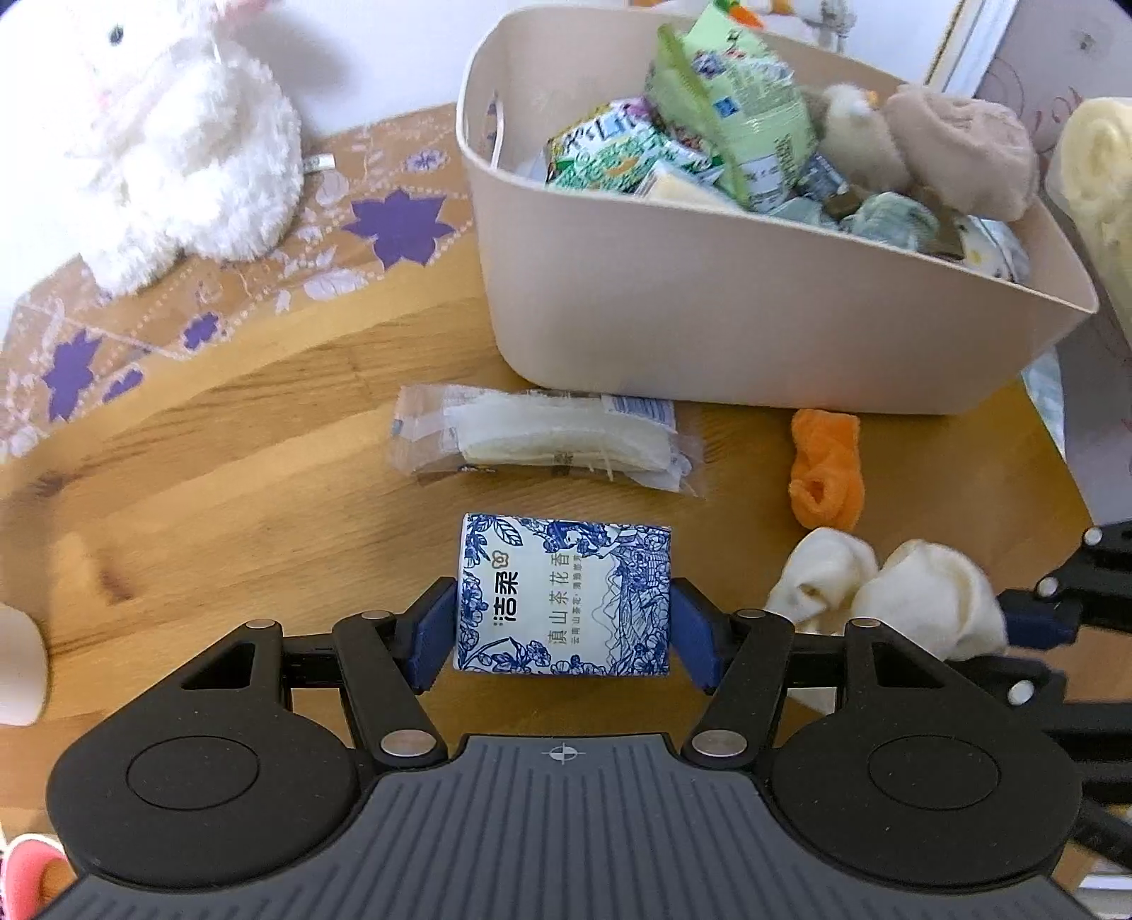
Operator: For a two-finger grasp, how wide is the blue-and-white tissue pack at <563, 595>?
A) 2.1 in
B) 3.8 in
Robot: A
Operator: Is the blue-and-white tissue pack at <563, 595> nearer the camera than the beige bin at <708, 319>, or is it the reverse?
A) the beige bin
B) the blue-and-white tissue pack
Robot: B
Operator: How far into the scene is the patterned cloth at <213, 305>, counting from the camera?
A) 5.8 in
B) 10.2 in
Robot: B
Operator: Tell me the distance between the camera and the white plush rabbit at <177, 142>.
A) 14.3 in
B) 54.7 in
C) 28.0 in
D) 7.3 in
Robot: D
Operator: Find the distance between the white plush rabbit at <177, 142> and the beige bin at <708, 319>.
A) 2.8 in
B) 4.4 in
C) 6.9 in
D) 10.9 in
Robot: D
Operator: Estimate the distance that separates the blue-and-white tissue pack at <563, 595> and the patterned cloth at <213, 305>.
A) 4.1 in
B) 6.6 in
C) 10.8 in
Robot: C
